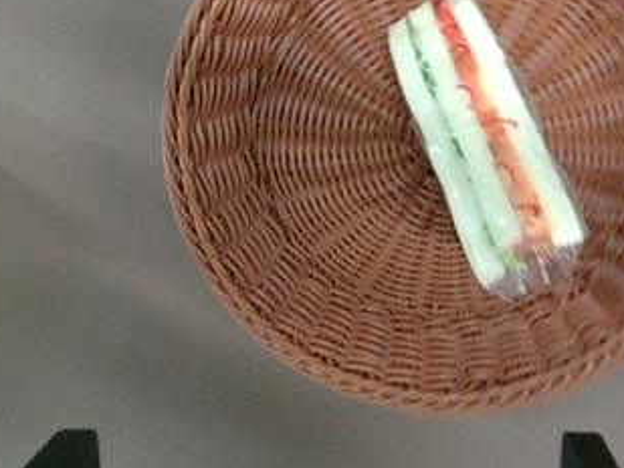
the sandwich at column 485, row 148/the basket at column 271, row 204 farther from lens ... the basket
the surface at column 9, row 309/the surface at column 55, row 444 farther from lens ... the surface at column 9, row 309
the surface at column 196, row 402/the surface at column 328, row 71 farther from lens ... the surface at column 196, row 402
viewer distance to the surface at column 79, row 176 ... 19.1 inches
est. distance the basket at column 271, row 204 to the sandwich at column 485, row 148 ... 6.2 inches
